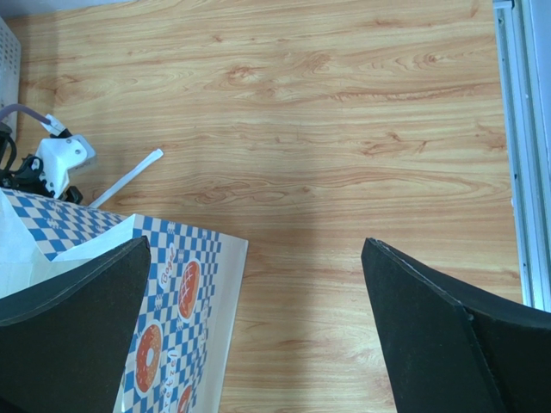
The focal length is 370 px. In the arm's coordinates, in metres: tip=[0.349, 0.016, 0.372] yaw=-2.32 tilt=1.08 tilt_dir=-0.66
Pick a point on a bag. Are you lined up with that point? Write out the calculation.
Bag: pixel (50, 234)
Going straight down, the gripper lands at: (303, 268)
Gap right in the image ≈ -0.180 m
Gap up in the image ≈ 0.021 m
Image right, in the arm's axes = (cos(yaw), sin(yaw)) = (cos(-2.32), sin(-2.32)) = (-0.681, -0.732)
Image up, in the arm's axes = (-sin(yaw), cos(yaw)) = (0.732, -0.681)
Move = gap right · image right + gap up · image up = -0.180 · (-0.681, -0.732) + 0.021 · (0.732, -0.681) = (0.138, 0.117) m
Target = tip + move = (0.349, 0.016) + (0.138, 0.117) = (0.487, 0.133) m
Distance to move = √(0.138² + 0.117²) = 0.181 m
Lined up (within 0.02 m)? 0.181 ≥ 0.02, so no
